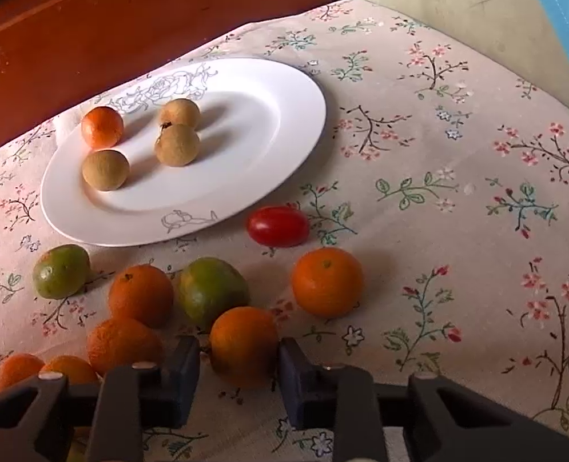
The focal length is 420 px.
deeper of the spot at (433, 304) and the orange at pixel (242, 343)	the spot at (433, 304)
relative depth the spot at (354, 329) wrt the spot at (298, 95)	-10.7 cm
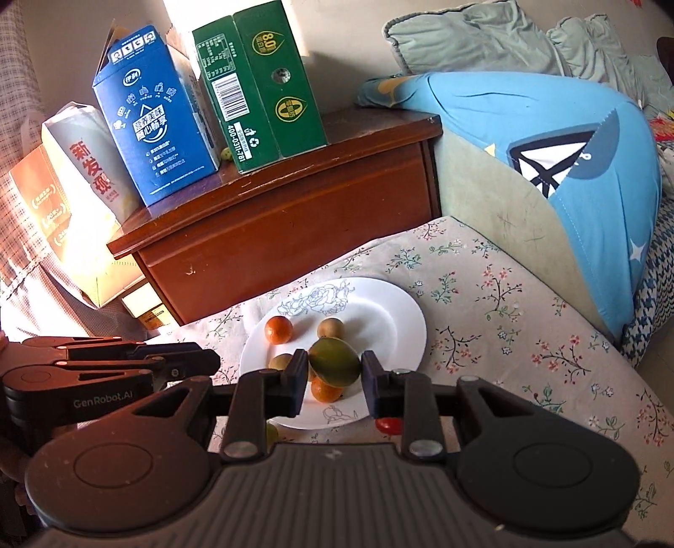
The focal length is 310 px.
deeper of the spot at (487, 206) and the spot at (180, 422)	the spot at (487, 206)
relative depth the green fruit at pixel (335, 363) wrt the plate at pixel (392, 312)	-19.8 cm
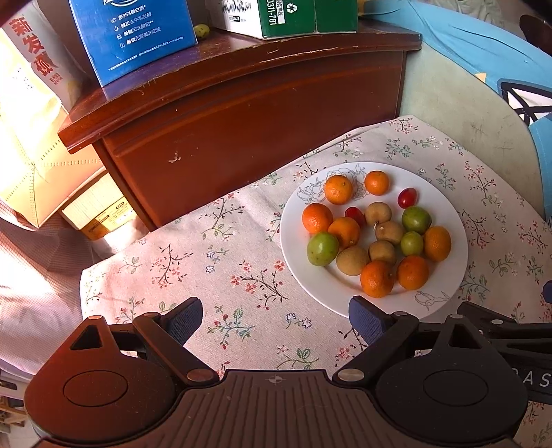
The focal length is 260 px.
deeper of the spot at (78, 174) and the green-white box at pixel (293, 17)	the spot at (78, 174)
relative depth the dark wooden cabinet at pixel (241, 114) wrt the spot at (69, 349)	20.2 cm
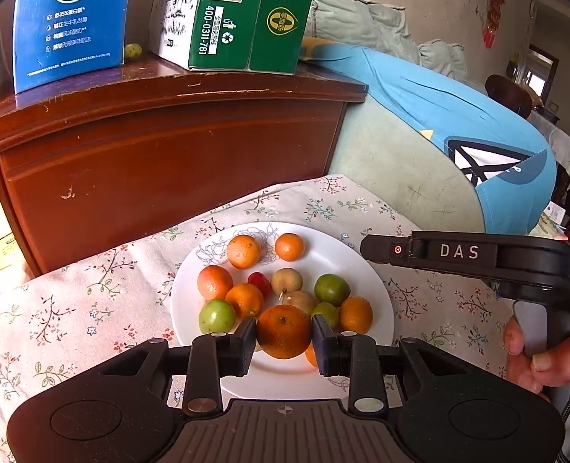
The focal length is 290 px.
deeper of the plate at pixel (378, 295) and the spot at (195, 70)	the plate at pixel (378, 295)
